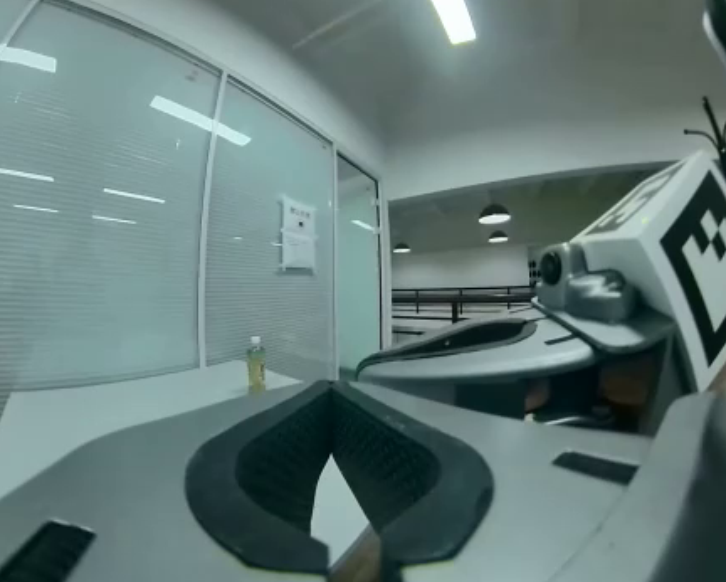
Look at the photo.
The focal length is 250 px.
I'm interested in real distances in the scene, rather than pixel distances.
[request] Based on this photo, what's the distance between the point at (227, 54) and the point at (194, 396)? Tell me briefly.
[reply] My estimate is 1.84 metres.
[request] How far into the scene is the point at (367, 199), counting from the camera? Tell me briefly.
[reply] Roughly 2.62 metres from the viewpoint.
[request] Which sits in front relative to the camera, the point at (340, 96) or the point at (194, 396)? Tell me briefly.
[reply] I'd say the point at (194, 396).
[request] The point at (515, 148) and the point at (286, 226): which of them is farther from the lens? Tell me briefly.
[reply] The farther one is the point at (515, 148).
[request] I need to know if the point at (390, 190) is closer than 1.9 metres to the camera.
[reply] no
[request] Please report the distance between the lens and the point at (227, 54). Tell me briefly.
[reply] Its depth is about 1.00 metres.
